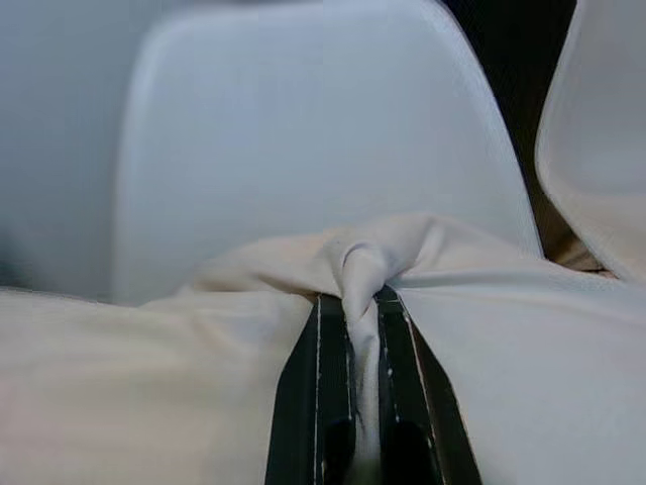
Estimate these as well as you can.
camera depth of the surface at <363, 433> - 0.076 m
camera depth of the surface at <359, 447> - 0.075 m
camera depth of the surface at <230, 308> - 0.114 m
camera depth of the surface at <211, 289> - 0.120 m
